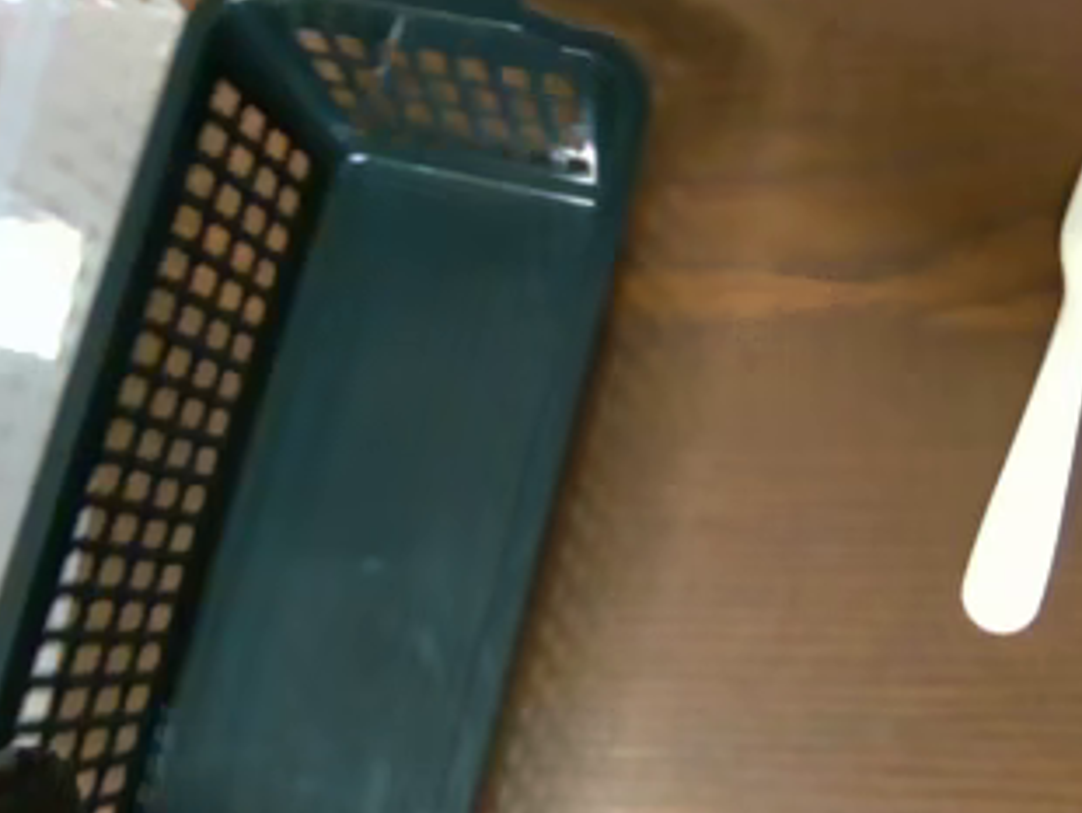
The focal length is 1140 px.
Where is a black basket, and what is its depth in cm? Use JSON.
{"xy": [336, 514], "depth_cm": 35.5}
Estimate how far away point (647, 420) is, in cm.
35.1
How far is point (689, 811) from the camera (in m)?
0.33
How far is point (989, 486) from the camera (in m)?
0.34
